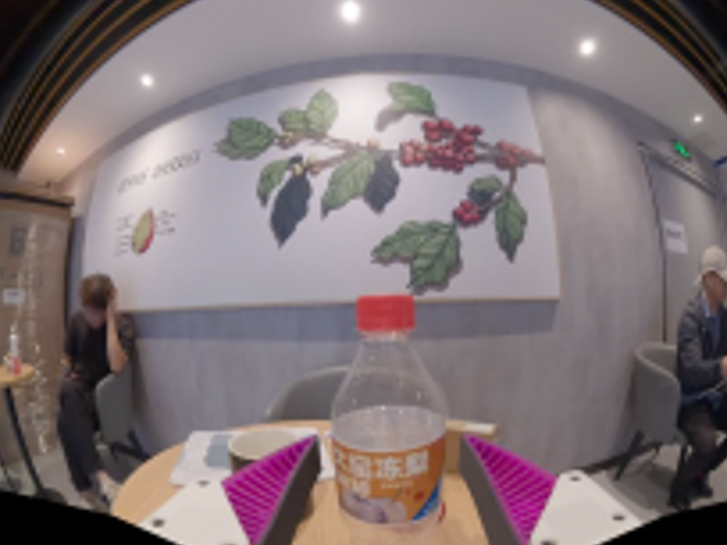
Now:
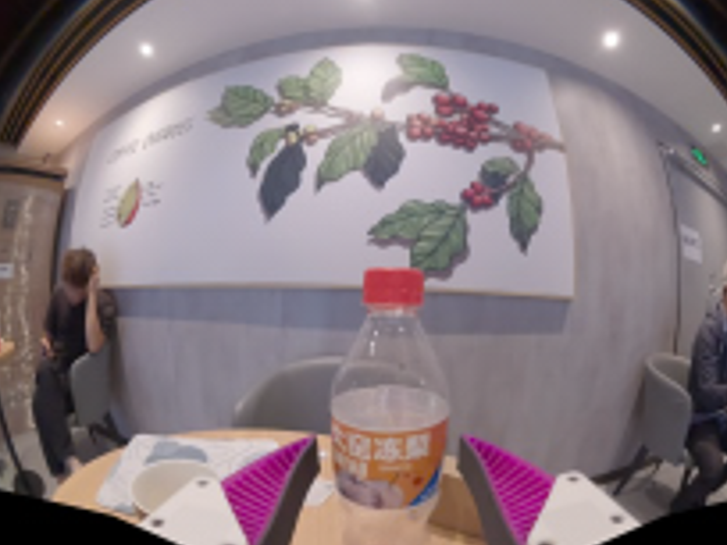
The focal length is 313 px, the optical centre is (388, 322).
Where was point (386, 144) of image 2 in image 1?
[383, 171]
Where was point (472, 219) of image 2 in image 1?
[463, 234]
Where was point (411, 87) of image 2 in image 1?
[402, 115]
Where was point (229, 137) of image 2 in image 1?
[238, 168]
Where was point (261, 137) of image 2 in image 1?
[268, 168]
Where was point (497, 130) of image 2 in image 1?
[481, 150]
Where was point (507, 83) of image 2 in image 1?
[490, 103]
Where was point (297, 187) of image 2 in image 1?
[305, 214]
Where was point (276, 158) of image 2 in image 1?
[283, 188]
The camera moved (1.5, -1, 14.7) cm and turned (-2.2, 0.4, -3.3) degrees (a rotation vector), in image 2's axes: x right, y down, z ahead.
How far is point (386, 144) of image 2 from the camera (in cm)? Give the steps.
In image 1: (383, 171)
Lens distortion: too large to triangulate
Depth ≈ 110.2 cm
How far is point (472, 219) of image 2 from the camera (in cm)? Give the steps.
In image 1: (463, 234)
Lens distortion: too large to triangulate
Depth ≈ 113.7 cm
